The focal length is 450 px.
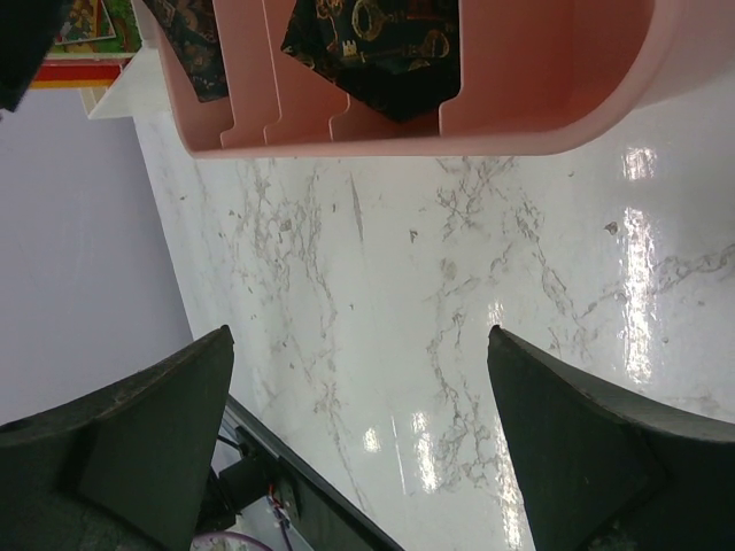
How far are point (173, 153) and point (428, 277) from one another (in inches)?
18.76

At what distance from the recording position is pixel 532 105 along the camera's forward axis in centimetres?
14.7

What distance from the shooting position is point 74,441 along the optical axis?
0.067 meters

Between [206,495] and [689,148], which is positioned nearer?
[689,148]

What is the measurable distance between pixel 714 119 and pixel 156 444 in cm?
18.8

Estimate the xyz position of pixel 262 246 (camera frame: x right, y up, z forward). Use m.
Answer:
(-0.105, 0.032, 0.465)

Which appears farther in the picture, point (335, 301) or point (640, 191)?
point (335, 301)

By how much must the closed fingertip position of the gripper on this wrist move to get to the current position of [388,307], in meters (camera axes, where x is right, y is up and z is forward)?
(0.019, -0.001, 0.171)

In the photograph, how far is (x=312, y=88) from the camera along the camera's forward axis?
22.2 cm

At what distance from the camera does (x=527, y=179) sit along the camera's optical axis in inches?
8.08

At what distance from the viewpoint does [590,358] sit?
0.677ft

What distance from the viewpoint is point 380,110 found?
17.4cm

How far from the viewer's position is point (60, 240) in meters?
0.737

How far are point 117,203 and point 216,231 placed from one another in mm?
332

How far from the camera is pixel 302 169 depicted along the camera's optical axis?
0.358m

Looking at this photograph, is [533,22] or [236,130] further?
[236,130]

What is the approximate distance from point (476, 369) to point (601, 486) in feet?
0.636

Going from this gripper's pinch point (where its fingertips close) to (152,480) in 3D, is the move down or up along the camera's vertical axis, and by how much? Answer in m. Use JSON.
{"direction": "down", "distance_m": 0.021}

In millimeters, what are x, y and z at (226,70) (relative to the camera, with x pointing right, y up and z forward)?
(-79, 119, 256)

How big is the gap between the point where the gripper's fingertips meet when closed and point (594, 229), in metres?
0.113

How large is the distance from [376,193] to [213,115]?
0.403 ft

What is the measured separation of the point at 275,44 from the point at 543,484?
0.693 feet

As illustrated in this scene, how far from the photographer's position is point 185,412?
0.108 m

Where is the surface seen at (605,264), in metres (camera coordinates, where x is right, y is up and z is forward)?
(0.102, 0.005, 0.188)

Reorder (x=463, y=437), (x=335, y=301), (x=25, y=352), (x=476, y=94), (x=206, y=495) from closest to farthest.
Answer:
(x=476, y=94) → (x=463, y=437) → (x=335, y=301) → (x=206, y=495) → (x=25, y=352)

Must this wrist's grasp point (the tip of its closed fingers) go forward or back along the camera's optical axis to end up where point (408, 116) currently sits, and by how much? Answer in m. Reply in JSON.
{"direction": "forward", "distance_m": 0.030}

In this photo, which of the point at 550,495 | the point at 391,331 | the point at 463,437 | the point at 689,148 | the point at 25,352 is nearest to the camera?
the point at 550,495
